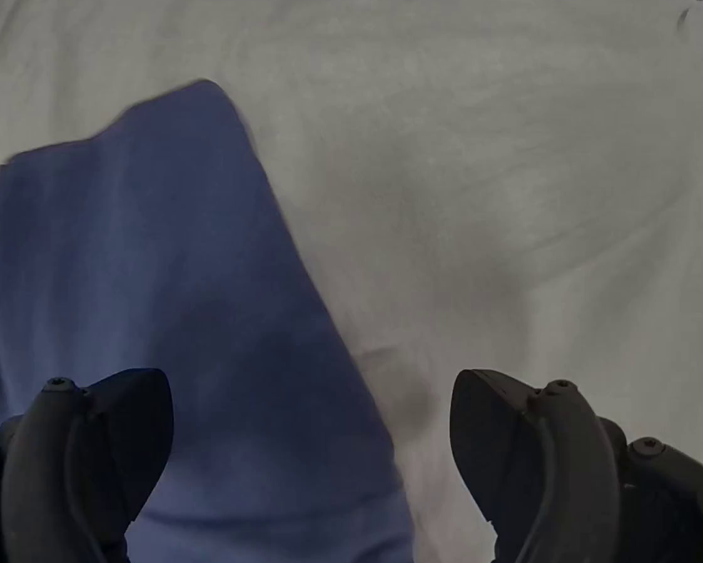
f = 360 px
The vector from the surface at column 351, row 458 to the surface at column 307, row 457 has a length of 1.4 cm.
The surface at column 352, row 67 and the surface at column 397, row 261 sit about 11.7 cm from each other.
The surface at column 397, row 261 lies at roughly 13.8 cm from the camera.
